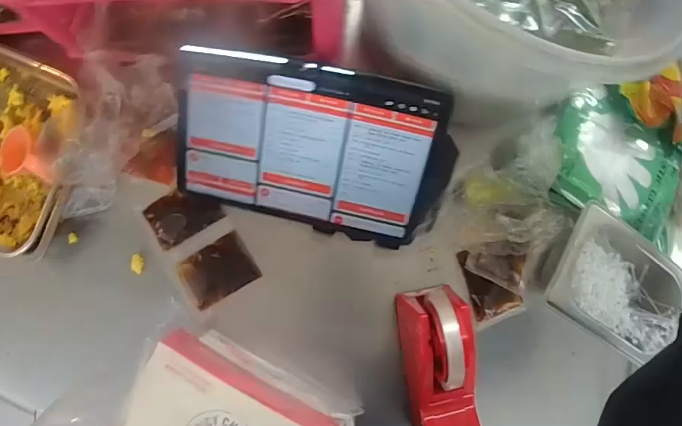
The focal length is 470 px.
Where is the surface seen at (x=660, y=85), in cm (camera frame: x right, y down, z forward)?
(35.4, -13.6, 41.7)

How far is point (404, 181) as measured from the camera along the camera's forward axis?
0.442 meters

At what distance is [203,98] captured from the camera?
1.387ft

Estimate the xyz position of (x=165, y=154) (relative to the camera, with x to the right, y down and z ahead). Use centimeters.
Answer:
(-18.9, -6.3, 48.4)

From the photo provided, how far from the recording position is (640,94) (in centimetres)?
42.4

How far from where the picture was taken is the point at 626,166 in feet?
1.457

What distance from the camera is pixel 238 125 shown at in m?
0.433

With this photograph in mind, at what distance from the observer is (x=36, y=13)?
37.0 cm

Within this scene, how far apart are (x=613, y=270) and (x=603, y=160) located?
0.384 ft

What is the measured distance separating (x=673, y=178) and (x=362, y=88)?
378 mm

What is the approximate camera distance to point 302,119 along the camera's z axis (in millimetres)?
423

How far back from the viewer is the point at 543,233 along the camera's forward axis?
0.447m

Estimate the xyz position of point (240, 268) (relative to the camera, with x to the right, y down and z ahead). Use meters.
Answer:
(-0.104, 0.058, 0.484)

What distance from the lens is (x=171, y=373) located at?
1.178ft
